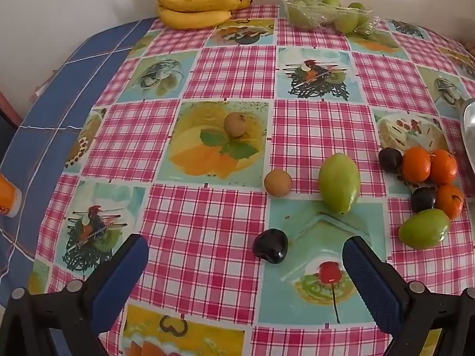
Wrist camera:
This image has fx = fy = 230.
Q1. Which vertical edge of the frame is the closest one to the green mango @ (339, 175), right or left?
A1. right

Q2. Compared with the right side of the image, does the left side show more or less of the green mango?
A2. less

